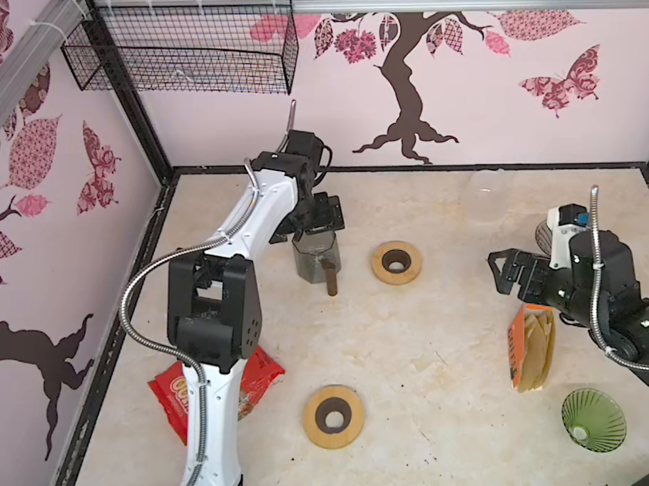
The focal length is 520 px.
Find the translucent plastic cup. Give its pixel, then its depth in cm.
(487, 194), 115.3 cm
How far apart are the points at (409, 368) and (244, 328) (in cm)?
41.7
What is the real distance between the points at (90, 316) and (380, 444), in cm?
59.2
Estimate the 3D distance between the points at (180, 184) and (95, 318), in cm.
35.3
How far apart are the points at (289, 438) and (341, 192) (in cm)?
55.0
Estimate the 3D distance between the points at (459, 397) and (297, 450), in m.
0.28
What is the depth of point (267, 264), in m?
1.05
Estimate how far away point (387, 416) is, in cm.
86.5
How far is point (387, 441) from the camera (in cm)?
84.2
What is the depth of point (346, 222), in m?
1.13
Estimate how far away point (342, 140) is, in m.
1.22
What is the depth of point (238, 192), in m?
1.20
